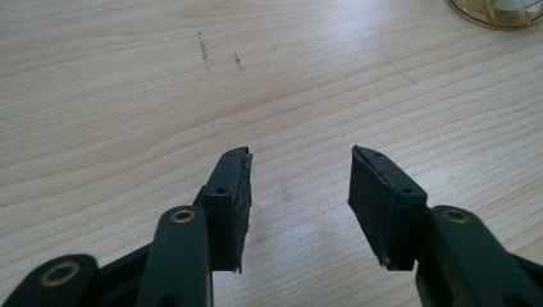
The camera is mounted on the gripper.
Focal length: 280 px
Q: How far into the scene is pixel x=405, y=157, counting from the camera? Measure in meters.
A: Around 0.151 meters.
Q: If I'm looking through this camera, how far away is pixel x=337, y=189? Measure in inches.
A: Around 5.7 inches.
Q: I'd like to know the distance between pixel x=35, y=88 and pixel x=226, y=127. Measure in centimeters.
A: Around 13.5 centimeters.
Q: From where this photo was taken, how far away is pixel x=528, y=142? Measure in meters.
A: Around 0.153 meters.
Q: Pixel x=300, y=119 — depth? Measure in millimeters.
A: Around 166 millimeters.
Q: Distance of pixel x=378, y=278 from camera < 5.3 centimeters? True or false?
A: False.
